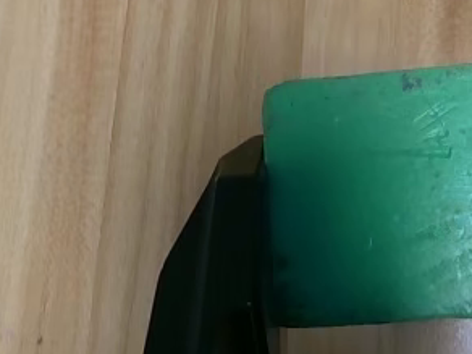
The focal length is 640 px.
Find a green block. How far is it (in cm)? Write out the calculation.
Location: (393, 173)
Edges: (386, 73), (401, 320)
Span in the image = sqrt((401 - 386)**2 + (320 - 73)**2) = 247 px
Physical span ~ 4.2 cm
Depth = focal length * physical span / span in the image = 640 * 4.2 / 247 = 10.9 cm
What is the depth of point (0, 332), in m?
0.190
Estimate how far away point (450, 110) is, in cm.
11.0
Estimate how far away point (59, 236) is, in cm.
19.5
